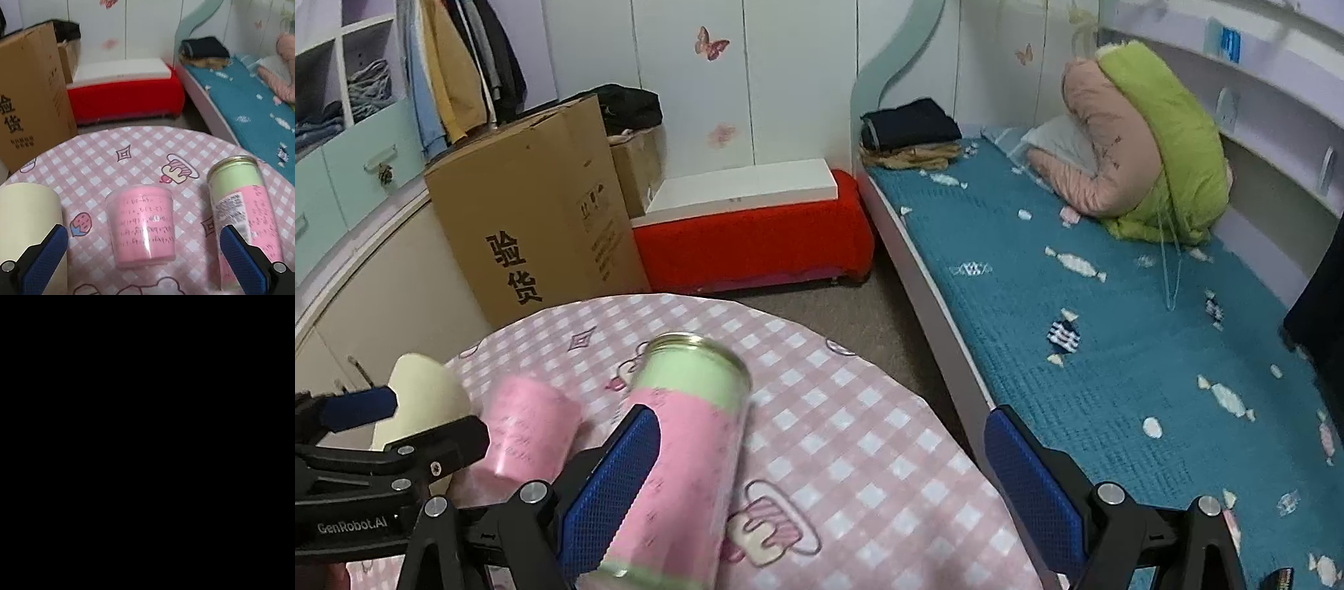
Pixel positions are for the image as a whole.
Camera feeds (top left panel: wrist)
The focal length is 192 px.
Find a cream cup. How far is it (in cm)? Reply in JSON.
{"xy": [28, 231], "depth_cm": 13.7}
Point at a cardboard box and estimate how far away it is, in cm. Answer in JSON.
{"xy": [16, 97], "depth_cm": 65.7}
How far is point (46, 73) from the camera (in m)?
0.667
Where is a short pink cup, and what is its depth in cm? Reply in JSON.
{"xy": [142, 226], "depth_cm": 15.6}
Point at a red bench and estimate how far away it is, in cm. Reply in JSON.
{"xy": [125, 94], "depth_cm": 115.7}
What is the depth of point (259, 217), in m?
0.148
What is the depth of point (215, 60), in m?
1.096
